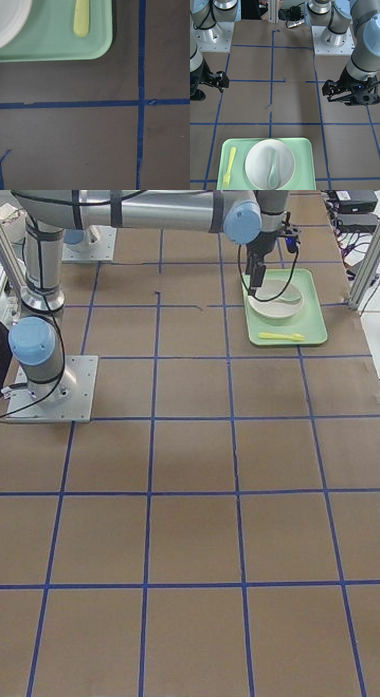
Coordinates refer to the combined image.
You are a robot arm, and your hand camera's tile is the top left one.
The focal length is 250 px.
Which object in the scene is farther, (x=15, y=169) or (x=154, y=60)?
(x=15, y=169)

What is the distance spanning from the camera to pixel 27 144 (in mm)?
425

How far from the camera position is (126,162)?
1.407 feet

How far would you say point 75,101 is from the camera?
0.407m

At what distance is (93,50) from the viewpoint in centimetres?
38.5

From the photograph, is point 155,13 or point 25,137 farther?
point 25,137

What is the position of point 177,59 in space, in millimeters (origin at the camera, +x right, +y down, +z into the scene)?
(130, -56, 388)

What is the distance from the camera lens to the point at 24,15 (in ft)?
1.222

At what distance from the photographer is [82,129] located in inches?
16.43

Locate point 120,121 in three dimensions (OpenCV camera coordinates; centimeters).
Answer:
(4.2, 4.3, 41.2)

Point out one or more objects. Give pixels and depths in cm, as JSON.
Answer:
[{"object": "fork", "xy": [82, 7], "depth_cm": 36.8}]

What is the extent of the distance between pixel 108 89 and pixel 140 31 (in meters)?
0.102

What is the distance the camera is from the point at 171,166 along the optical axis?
42.8cm

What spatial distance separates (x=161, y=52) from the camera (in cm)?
38.6

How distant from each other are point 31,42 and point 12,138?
160 mm

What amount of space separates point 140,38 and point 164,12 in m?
0.051

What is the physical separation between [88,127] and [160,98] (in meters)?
0.128
